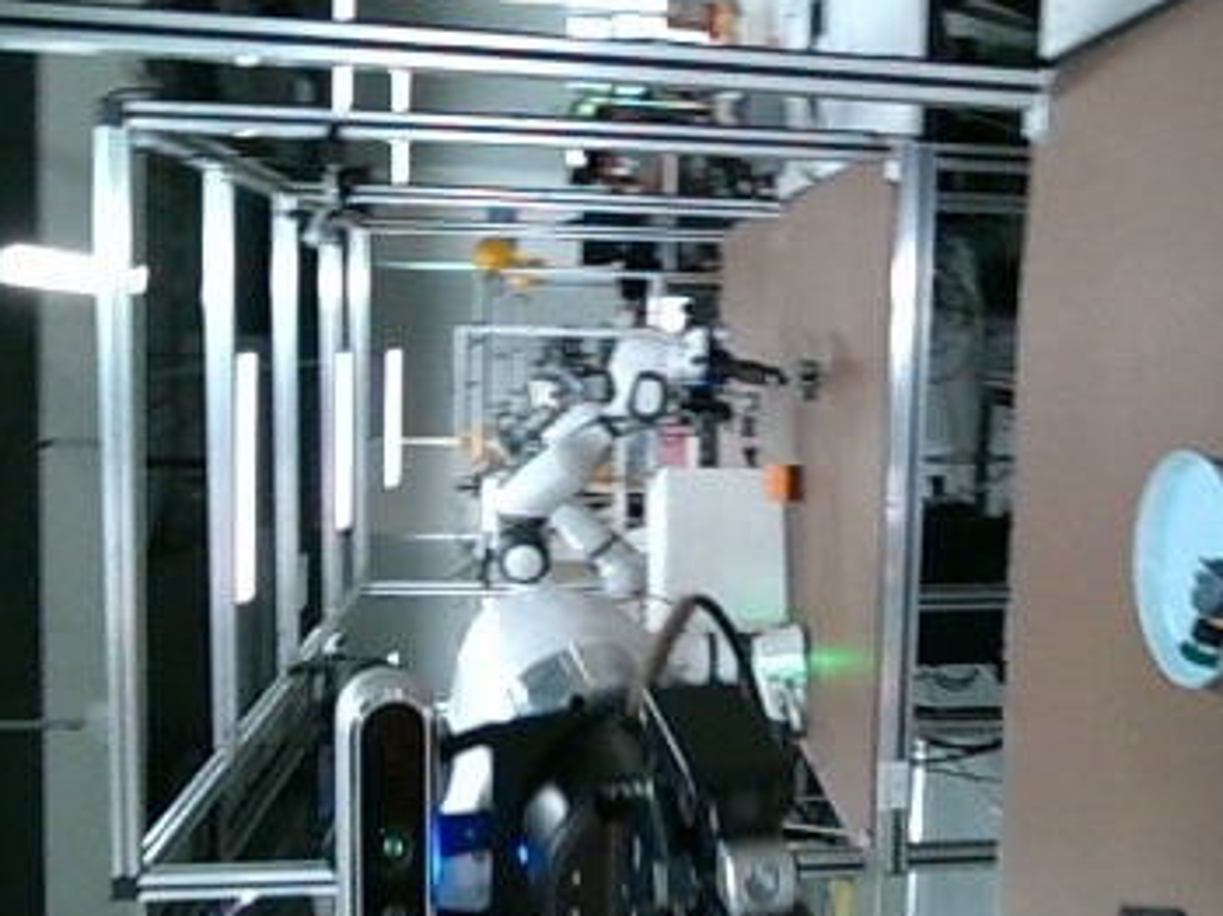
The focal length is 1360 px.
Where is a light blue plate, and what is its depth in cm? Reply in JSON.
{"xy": [1193, 526], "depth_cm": 107.6}
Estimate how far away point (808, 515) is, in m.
2.920
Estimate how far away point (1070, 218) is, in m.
1.406
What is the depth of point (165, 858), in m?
2.265
